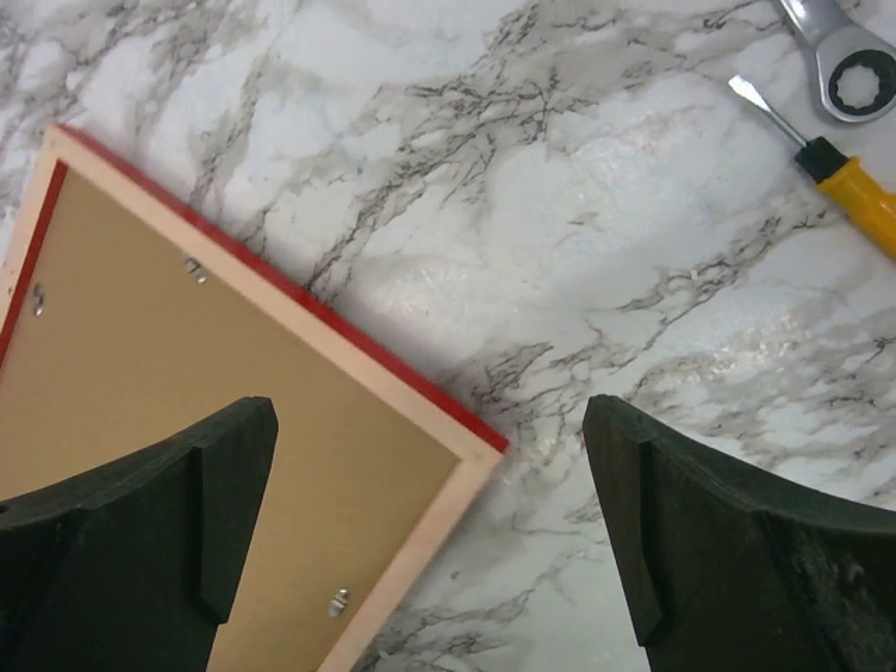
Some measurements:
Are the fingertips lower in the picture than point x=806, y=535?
No.
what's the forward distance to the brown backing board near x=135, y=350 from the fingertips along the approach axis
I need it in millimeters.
145 millimeters along the approach axis.
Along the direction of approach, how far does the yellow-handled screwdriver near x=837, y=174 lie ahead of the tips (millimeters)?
That'd be 122 millimeters.
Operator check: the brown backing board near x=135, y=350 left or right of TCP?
The brown backing board near x=135, y=350? left.
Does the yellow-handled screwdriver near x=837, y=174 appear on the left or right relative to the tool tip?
The answer is right.
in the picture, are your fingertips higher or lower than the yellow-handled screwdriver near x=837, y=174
In the picture, the fingertips appear lower than the yellow-handled screwdriver near x=837, y=174.
